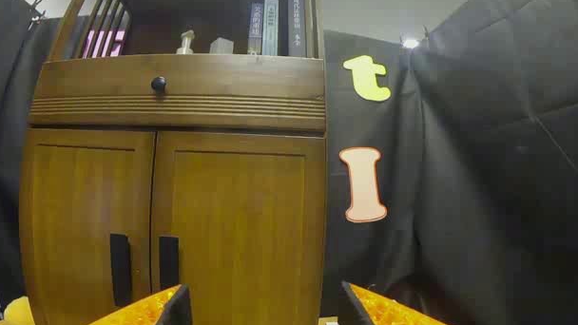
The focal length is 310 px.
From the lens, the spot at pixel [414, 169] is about 117.7 centimeters away.
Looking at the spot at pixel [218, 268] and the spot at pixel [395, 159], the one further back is the spot at pixel [395, 159].
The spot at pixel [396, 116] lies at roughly 126.4 centimeters from the camera.
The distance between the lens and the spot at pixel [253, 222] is 45.9 centimeters.
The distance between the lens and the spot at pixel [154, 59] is 47.6 centimeters.
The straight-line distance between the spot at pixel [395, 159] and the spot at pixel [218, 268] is 95.6 centimeters.
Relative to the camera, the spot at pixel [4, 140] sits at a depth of 81.8 centimeters.
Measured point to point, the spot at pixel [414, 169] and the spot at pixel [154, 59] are 105.2 centimeters apart.
